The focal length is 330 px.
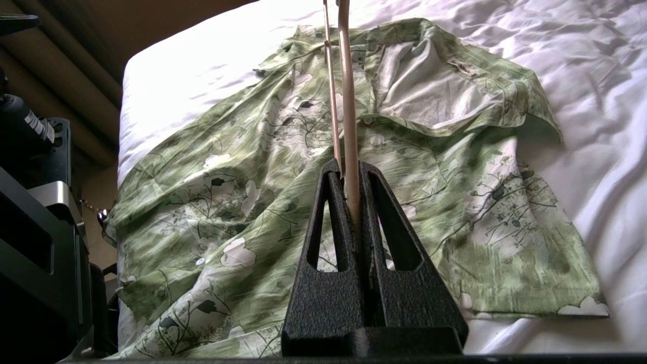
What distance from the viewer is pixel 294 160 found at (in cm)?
48.5

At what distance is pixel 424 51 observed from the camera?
0.528m

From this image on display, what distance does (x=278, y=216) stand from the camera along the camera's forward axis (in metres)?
0.403

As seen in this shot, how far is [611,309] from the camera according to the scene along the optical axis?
0.971 feet

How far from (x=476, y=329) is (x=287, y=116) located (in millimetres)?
401

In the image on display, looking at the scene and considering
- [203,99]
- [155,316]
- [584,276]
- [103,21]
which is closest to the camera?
[584,276]

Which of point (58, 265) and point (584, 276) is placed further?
point (58, 265)

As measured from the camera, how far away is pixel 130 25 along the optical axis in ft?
4.260

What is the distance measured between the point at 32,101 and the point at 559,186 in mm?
1607

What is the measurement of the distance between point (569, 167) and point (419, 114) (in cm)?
19.8

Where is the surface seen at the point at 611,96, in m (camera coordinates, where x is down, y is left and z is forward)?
(-0.117, -0.381, 0.427)

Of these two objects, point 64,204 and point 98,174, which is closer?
point 64,204

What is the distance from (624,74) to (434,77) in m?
0.249

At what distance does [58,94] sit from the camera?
1.250 m

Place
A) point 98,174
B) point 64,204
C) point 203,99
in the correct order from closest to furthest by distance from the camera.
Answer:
1. point 64,204
2. point 203,99
3. point 98,174

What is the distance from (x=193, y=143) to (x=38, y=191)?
26.1cm

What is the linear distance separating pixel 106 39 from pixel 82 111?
0.310 metres

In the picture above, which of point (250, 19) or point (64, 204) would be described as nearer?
point (64, 204)

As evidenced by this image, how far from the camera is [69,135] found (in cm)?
64.6

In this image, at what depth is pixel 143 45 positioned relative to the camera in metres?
1.371

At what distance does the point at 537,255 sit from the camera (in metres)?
0.324

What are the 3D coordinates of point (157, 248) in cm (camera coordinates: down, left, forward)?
(8.8, 22.7, 43.9)

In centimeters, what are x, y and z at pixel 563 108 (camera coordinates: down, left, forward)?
(-10.1, -31.9, 43.0)
